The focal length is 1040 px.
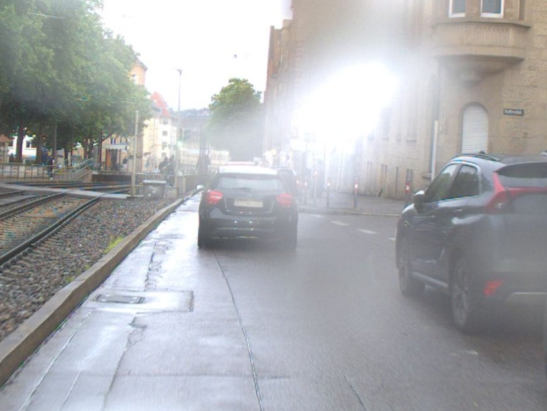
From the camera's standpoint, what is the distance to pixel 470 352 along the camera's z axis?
8.83m

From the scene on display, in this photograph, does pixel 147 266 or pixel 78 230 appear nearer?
pixel 147 266

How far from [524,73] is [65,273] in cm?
2126

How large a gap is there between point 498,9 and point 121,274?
20.4 m

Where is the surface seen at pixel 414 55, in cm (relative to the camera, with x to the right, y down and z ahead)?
(526, -533, 3867)

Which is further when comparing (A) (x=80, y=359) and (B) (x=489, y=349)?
(B) (x=489, y=349)

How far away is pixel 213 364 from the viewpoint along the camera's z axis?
777 centimetres

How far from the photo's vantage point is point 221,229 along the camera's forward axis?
696 inches

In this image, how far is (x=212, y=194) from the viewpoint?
58.0 feet

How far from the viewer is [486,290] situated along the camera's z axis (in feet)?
30.7

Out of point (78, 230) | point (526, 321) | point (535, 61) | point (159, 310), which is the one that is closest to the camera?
point (526, 321)

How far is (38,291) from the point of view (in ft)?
37.1

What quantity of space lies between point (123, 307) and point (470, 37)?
21.8 m

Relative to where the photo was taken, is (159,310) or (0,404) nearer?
(0,404)

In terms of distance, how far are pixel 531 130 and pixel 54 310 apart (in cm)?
2413

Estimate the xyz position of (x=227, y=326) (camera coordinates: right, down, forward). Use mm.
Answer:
(-429, 1056, 9639)

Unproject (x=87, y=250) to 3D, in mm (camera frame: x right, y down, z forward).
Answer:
(-2982, 675, 16635)

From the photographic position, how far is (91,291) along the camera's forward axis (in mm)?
11523

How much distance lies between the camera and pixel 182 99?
4402 cm

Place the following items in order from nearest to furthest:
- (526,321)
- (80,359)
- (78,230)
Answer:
(80,359) < (526,321) < (78,230)

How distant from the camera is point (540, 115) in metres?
31.2

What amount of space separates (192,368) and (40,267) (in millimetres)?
7150

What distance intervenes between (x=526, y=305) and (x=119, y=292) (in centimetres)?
468
